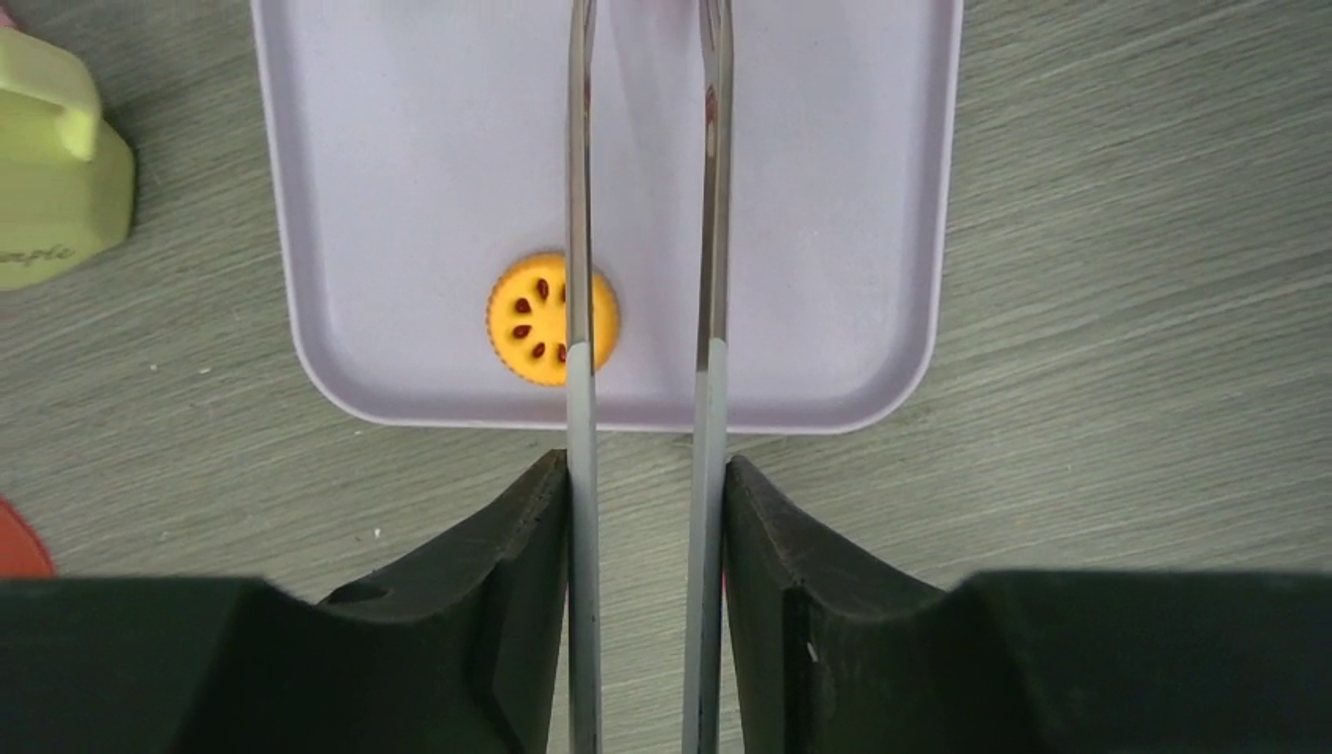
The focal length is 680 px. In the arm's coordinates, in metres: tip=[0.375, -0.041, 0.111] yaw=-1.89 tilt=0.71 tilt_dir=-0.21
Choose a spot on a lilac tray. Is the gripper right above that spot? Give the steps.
Lilac tray: pixel (819, 189)
Spot straight below the gripper: (674, 391)
Error right in the picture ~ 0.049 m
Error up in the picture ~ 0.069 m
Picture right, in the arm's axes = (cos(yaw), sin(yaw)) = (cos(-1.89), sin(-1.89)) = (-0.314, -0.949)
Picture up, in the arm's axes = (-sin(yaw), cos(yaw)) = (0.949, -0.314)
Move = error right * picture right + error up * picture up = 0.049 * (-0.314, -0.949) + 0.069 * (0.949, -0.314) = (0.050, -0.068) m
Target = tip + move = (0.375, -0.041) + (0.050, -0.068) = (0.425, -0.109) m
Distance to move = sqrt(0.050**2 + (-0.068)**2) = 0.084 m
Lined up (within 0.02 m)? 0.084 >= 0.02, so no
